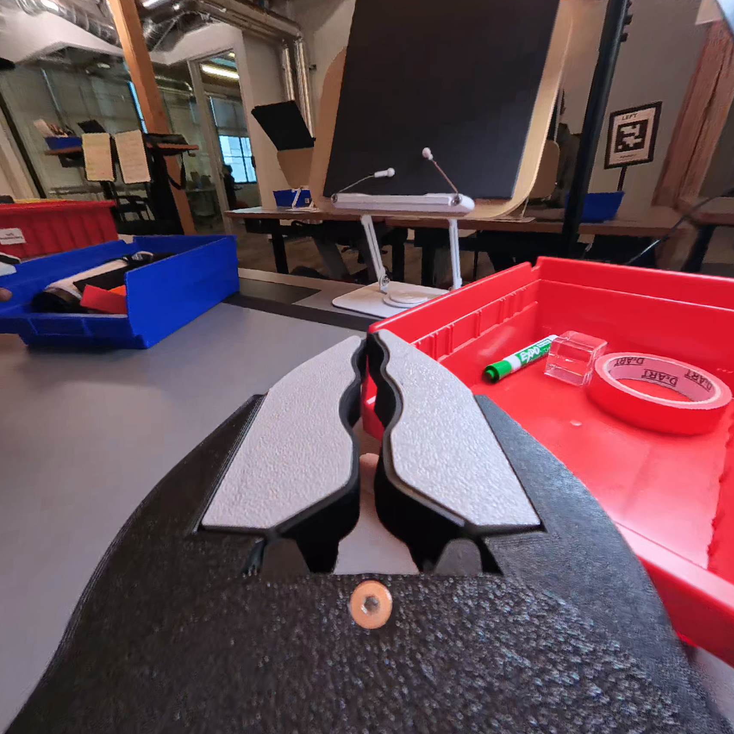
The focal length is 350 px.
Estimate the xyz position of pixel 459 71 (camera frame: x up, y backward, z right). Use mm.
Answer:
(362, -415, 113)

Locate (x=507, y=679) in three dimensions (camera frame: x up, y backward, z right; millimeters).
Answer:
(-38, -43, 17)

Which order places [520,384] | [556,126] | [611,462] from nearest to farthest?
1. [611,462]
2. [520,384]
3. [556,126]

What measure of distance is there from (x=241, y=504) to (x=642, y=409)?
0.32 metres

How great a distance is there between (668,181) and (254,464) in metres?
2.72

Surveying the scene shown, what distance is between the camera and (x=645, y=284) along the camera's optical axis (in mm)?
331

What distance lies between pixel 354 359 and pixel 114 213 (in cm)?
438.8

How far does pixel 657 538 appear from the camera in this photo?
0.20 m

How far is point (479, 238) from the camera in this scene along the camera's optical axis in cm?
159.8

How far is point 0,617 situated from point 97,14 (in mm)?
6483

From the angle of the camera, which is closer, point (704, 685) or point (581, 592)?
point (581, 592)

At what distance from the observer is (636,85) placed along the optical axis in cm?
418.1

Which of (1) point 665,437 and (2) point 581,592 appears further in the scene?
(1) point 665,437

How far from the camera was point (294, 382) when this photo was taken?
0.10 metres

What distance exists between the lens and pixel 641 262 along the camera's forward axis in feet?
5.17

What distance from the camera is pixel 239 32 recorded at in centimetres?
419.7

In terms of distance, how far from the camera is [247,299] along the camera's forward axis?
627 millimetres
